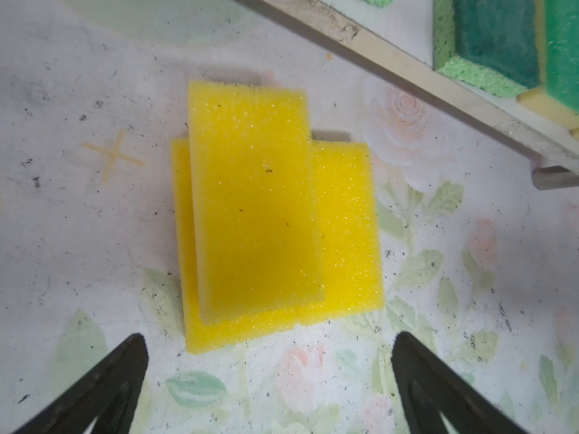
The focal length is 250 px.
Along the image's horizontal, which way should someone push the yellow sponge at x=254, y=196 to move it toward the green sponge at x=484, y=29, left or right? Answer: right
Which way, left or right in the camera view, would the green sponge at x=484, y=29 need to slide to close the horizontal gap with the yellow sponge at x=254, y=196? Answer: left
